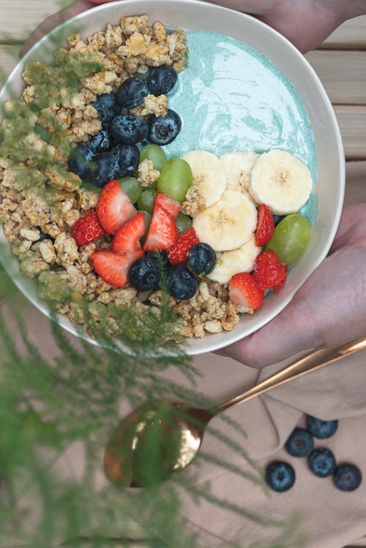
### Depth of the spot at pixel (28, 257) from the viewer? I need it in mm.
451 mm

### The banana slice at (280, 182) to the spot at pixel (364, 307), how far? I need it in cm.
8.2 cm

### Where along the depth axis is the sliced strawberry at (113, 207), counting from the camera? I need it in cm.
45.0 cm

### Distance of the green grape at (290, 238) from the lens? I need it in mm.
459 mm

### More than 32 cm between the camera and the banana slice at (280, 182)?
yes

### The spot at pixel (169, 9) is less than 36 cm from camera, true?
no

